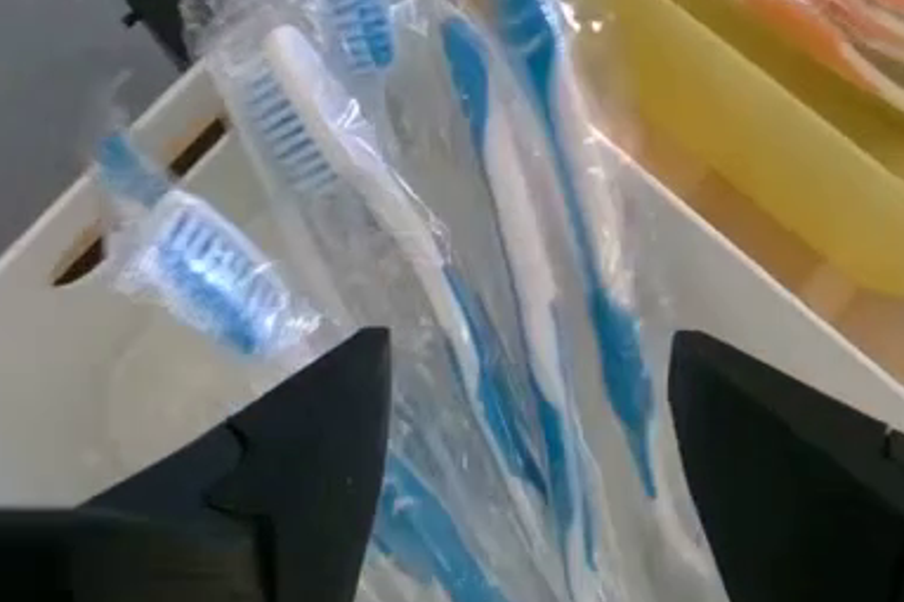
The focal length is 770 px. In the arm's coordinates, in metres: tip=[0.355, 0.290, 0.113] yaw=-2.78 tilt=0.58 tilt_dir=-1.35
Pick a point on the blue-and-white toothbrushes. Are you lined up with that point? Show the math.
Blue-and-white toothbrushes: pixel (518, 232)
Going straight down, the gripper lands at: (491, 374)
Error right in the picture ≈ 0.005 m
Error up in the picture ≈ 0.027 m
Picture right, in the arm's axes = (cos(yaw), sin(yaw)) = (cos(-2.78), sin(-2.78)) = (-0.935, -0.354)
Picture up, in the arm's axes = (-sin(yaw), cos(yaw)) = (0.354, -0.935)
Move = error right × picture right + error up × picture up = 0.005 × (-0.935, -0.354) + 0.027 × (0.354, -0.935) = (0.005, -0.027) m
Goal = tip + move = (0.355, 0.290) + (0.005, -0.027) = (0.360, 0.263) m
Length of the move = √(0.005² + (-0.027)²) = 0.027 m
Lined up (within 0.02 m)? 0.027 ≥ 0.02, so no
